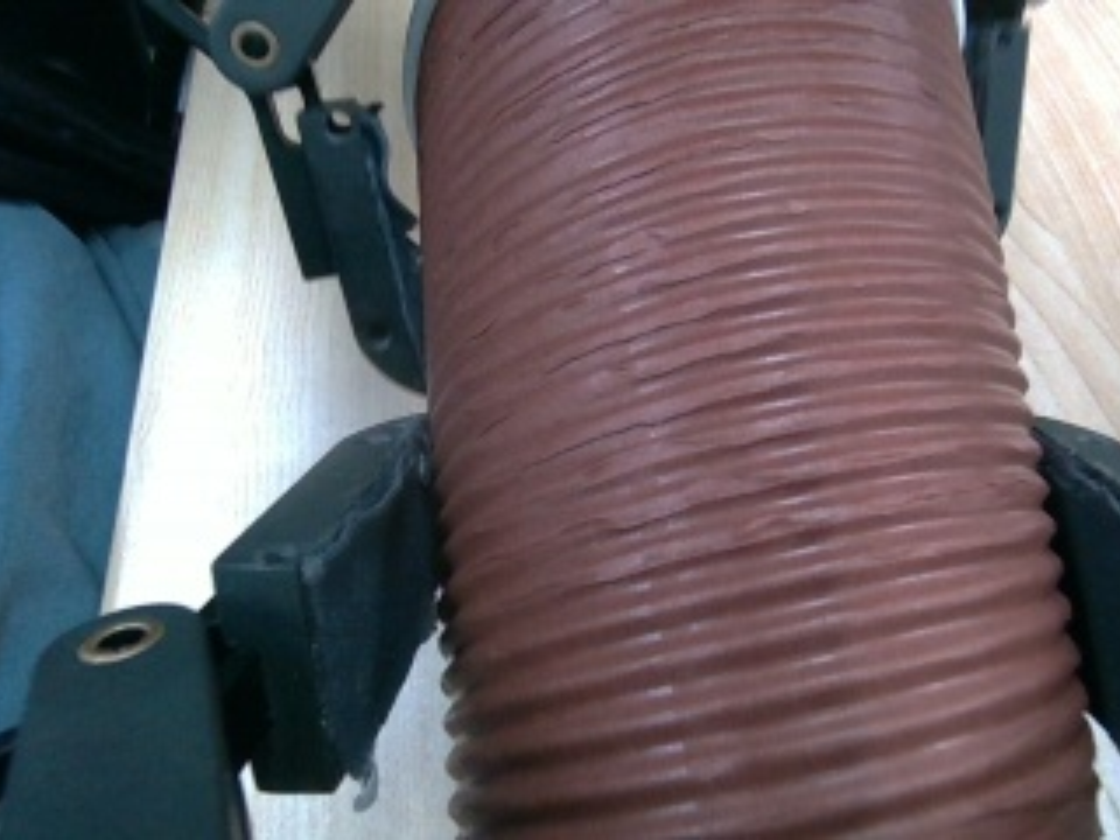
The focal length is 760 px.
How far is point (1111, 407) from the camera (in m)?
0.18
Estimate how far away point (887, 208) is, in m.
0.07
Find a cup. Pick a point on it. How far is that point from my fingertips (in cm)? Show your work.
Where the fingertips would meet: at (715, 478), depth ~ 11.2 cm
Cup: at (722, 351), depth ~ 6.5 cm
Forward = object depth - fingertip depth = 6.5 - 11.2 = -4.7 cm
Right of the fingertips ~ -0.3 cm
Down from the fingertips ~ -1.4 cm
Total distance = sqrt(forward**2 + right**2 + down**2) = sqrt((-4.7)**2 + (-0.3)**2 + (-1.4)**2) = 4.9 cm
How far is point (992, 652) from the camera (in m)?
0.06
